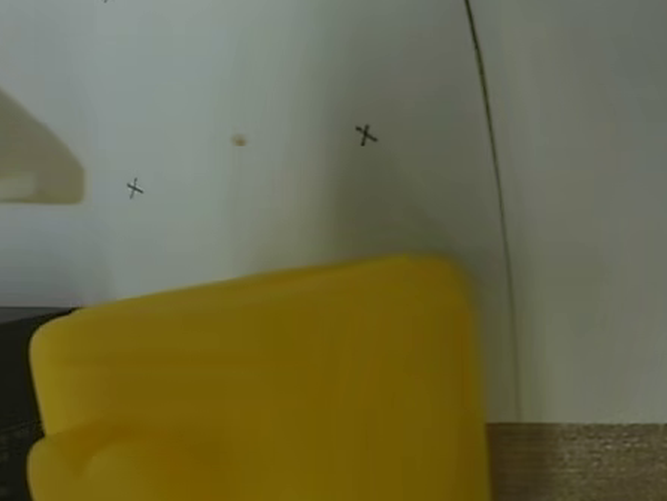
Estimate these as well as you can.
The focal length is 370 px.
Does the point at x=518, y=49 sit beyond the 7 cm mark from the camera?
yes
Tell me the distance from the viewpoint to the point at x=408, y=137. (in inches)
4.4
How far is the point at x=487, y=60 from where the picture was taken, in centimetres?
10.3
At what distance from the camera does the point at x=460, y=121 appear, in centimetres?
10.9
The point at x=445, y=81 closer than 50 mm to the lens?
no
